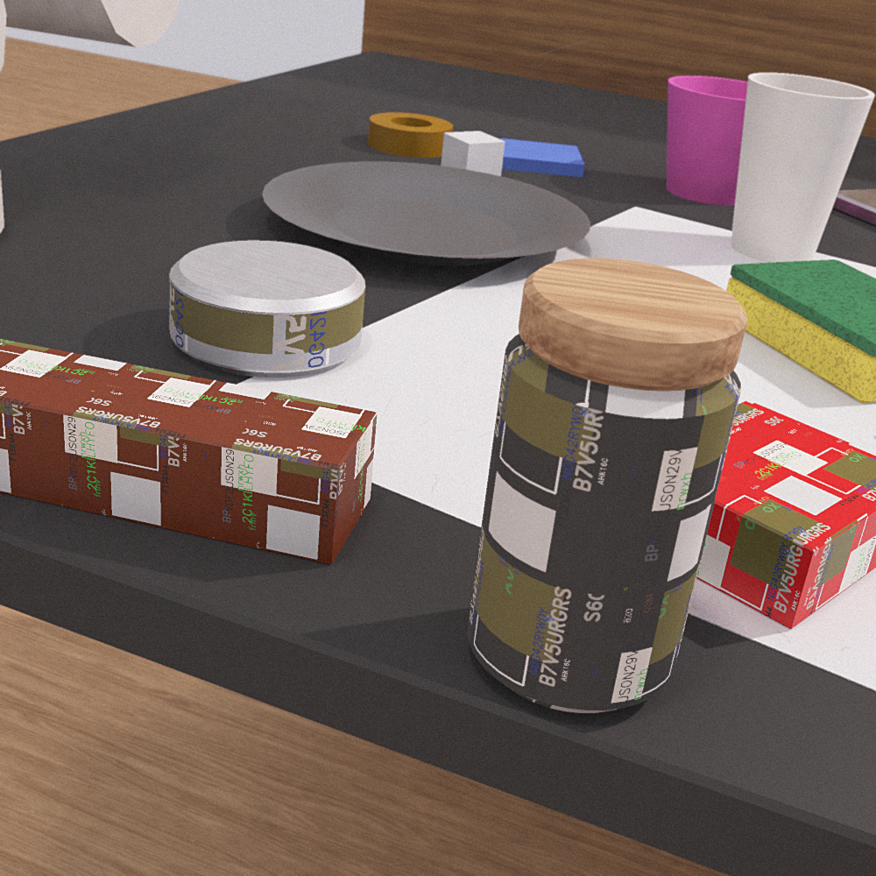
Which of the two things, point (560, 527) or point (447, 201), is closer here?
point (560, 527)

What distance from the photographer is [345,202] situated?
2.363 feet

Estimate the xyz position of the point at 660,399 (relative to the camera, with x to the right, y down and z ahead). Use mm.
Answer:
(52, -9, 275)

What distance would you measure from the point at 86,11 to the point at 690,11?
2.309 feet

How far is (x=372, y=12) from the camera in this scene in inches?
49.77

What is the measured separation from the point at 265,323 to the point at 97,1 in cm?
24.8

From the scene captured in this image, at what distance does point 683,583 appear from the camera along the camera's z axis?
0.305 m

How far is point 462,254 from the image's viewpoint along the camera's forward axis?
656mm

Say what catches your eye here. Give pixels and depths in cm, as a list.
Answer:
- box [789,516]: 36.8 cm
- block [473,151]: 79.4 cm

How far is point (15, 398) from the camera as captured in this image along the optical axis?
37.6 centimetres

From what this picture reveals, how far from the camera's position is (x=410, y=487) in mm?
421

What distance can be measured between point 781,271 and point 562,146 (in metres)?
0.345

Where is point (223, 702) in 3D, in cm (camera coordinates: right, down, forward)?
(-29.8, 36.9, 162.5)

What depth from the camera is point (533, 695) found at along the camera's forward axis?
1.028ft

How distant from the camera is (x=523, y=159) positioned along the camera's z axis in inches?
33.77

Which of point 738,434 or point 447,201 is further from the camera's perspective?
point 447,201

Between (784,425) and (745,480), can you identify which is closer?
(745,480)

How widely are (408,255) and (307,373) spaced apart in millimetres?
158
